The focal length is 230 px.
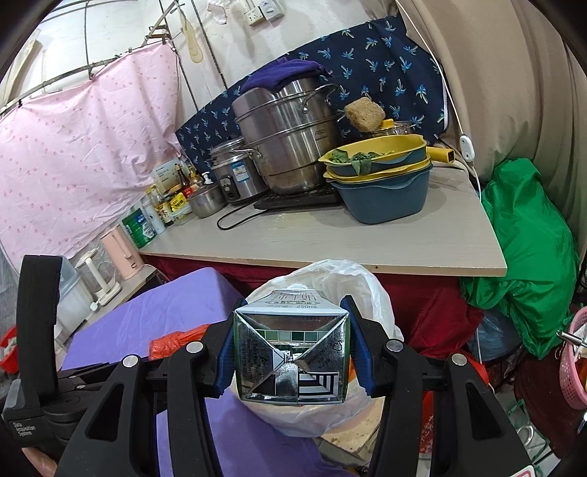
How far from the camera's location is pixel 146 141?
1.010m

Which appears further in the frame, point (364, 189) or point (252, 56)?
point (252, 56)

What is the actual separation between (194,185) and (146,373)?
1.267 metres

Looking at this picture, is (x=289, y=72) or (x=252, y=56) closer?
(x=289, y=72)

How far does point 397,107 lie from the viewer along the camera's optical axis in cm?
56.7

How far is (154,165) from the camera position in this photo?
1129 mm

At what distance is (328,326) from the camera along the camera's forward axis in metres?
0.087

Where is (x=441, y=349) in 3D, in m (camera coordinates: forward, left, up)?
(0.480, -0.398, -0.279)

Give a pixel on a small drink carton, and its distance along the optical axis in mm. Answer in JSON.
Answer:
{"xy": [292, 352], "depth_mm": 84}

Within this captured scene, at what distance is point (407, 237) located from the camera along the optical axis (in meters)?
0.364

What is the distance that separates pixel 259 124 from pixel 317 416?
1.958ft

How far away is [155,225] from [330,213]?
96.2 cm

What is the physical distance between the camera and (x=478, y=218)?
1.080 feet

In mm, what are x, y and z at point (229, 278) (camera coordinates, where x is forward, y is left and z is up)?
(625, 187, -89)

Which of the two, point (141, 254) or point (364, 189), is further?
point (141, 254)

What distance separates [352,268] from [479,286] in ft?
0.931

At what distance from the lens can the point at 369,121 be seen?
0.502 metres

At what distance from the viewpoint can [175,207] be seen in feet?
3.664
